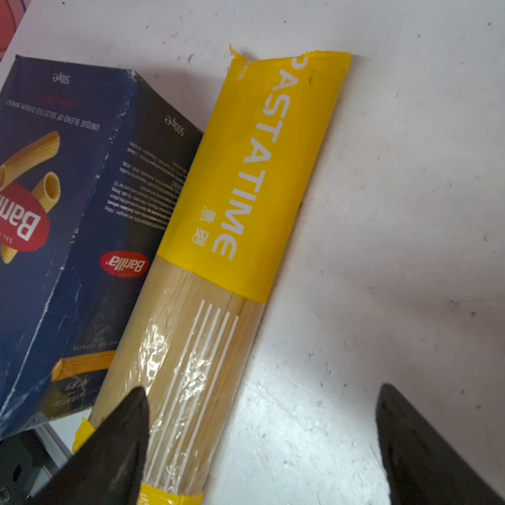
How would you describe where the box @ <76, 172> is, relative to the fingers, on all three gripper axes?
3.9 inches left, 1.2 inches up, 4.4 inches forward
How far do I shift left or right to line up with the yellow PASTATIME bag @ <238, 201>?
0.3 inches left
How far forward is the yellow PASTATIME bag @ <238, 201>, measured from the fingertips along where the gripper points?
4.4 inches
